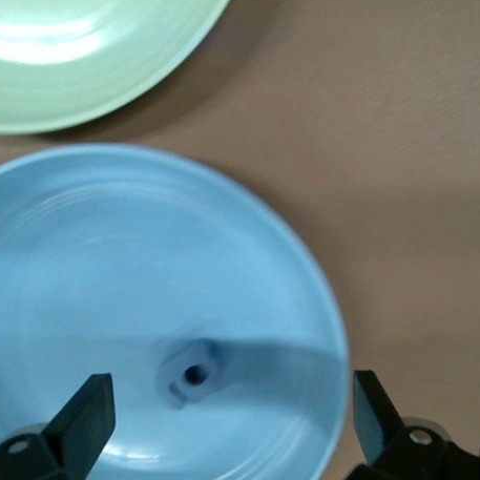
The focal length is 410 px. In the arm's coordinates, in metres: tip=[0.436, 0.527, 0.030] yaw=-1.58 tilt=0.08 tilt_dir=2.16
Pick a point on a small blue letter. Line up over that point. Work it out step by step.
Small blue letter: pixel (188, 371)
Going straight down, the gripper lands at: (240, 352)
Offset right in the image: about -0.024 m
Offset up in the image: about -0.008 m
Image right, in the arm's axes = (cos(yaw), sin(yaw)) = (cos(-1.58), sin(-1.58)) = (-0.009, -1.000)
Image up, in the arm's axes = (-sin(yaw), cos(yaw)) = (1.000, -0.009)
Move = offset right * image right + offset up * image up = -0.024 * (-0.009, -1.000) + (-0.008) * (1.000, -0.009) = (-0.008, 0.024) m
Goal = tip + move = (0.436, 0.527) + (-0.008, 0.024) = (0.428, 0.551) m
Distance to move = sqrt((-0.008)^2 + 0.024^2) = 0.025 m
Lined up to begin with (within 0.02 m)? 0.025 >= 0.02, so no
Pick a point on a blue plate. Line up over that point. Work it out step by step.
Blue plate: pixel (50, 261)
Going straight down, the gripper lands at: (240, 352)
Offset right in the image: about -0.087 m
Offset up in the image: about 0.042 m
Image right, in the arm's axes = (cos(yaw), sin(yaw)) = (cos(-1.58), sin(-1.58)) = (-0.009, -1.000)
Image up, in the arm's axes = (-sin(yaw), cos(yaw)) = (1.000, -0.009)
Move = offset right * image right + offset up * image up = -0.087 * (-0.009, -1.000) + 0.042 * (1.000, -0.009) = (0.043, 0.087) m
Goal = tip + move = (0.436, 0.527) + (0.043, 0.087) = (0.479, 0.614) m
Distance to move = sqrt(0.043^2 + 0.087^2) = 0.097 m
Lined up to begin with (within 0.02 m)? 0.097 >= 0.02, so no
